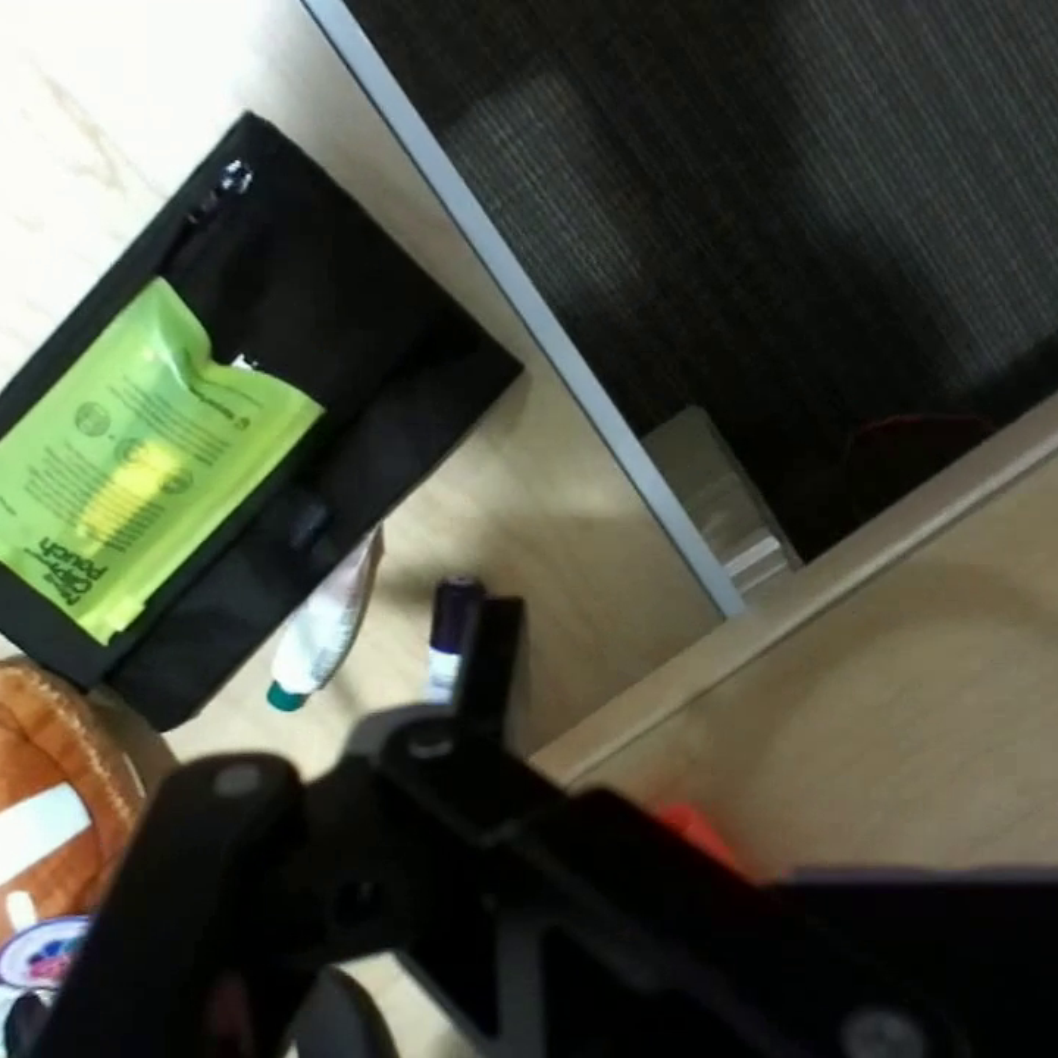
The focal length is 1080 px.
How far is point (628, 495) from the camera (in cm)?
34.3
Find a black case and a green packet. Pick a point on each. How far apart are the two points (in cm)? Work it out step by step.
Black case: at (313, 299), depth ≈ 30.7 cm
Green packet: at (91, 501), depth ≈ 30.8 cm
Difference across the image ≈ 8.6 cm
Depth difference = 30.8 − 30.7 = 0.1 cm
Distance = √(difference across the image² + depth difference²) = √(8.6² + 0.1²) = 8.6 cm
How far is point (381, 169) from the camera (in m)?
0.310
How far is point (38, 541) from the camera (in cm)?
30.8
